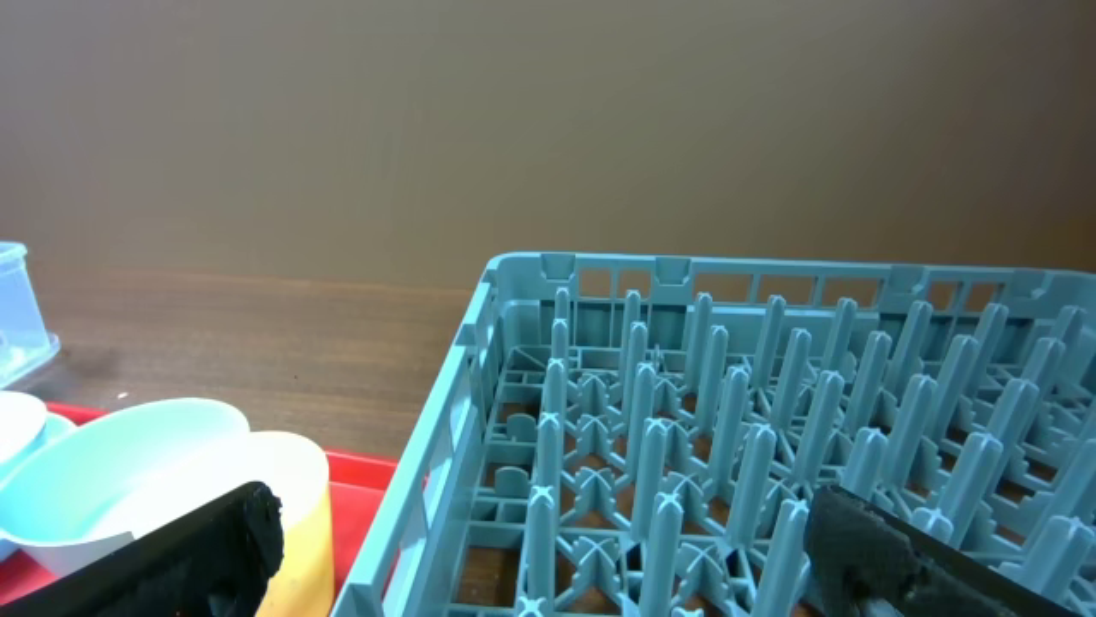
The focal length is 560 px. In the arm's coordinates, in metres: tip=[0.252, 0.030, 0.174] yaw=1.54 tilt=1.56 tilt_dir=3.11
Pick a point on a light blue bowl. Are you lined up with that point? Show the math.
Light blue bowl: at (74, 479)
Spot straight below the gripper: below the image
Offset right in the image ≈ -0.276 m
Offset up in the image ≈ 0.178 m
Image right, in the arm's axes = (cos(yaw), sin(yaw)) = (cos(1.54), sin(1.54)) = (0.031, 1.000)
Image up, in the arm's axes = (-sin(yaw), cos(yaw)) = (-1.000, 0.031)
Move = offset right × image right + offset up × image up = -0.276 × (0.031, 1.000) + 0.178 × (-1.000, 0.031) = (-0.187, -0.270) m
Target = tip + move = (0.252, 0.030) + (-0.187, -0.270) = (0.065, -0.240) m
Distance to move = √((-0.187)² + (-0.270)²) = 0.328 m
Lined up (within 0.02 m)? 0.328 ≥ 0.02, so no
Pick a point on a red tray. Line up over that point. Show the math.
Red tray: at (363, 472)
Spot straight below the gripper: below the image
Offset right in the image ≈ -0.117 m
Offset up in the image ≈ 0.211 m
Image right, in the arm's axes = (cos(yaw), sin(yaw)) = (cos(1.54), sin(1.54)) = (0.031, 1.000)
Image up, in the arm's axes = (-sin(yaw), cos(yaw)) = (-1.000, 0.031)
Move = offset right × image right + offset up × image up = -0.117 × (0.031, 1.000) + 0.211 × (-1.000, 0.031) = (-0.215, -0.110) m
Target = tip + move = (0.252, 0.030) + (-0.215, -0.110) = (0.037, -0.080) m
Distance to move = √((-0.215)² + (-0.110)²) = 0.242 m
Lined up before moving (within 0.02 m)? 0.242 ≥ 0.02, so no
